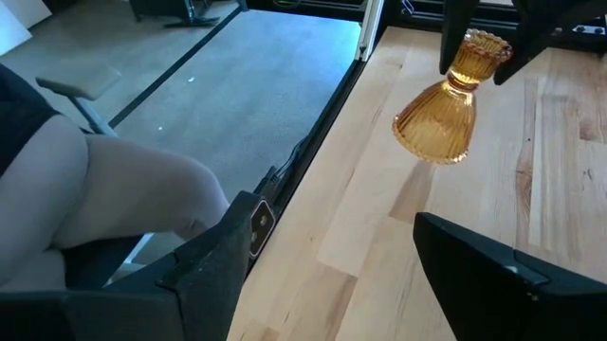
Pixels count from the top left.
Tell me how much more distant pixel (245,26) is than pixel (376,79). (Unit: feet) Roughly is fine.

roughly 6 ft

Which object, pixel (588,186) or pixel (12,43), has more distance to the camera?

pixel (12,43)

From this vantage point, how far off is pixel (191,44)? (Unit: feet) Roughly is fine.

roughly 7 ft

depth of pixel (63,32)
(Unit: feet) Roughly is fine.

roughly 8 ft

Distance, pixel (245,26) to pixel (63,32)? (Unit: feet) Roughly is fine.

roughly 5 ft

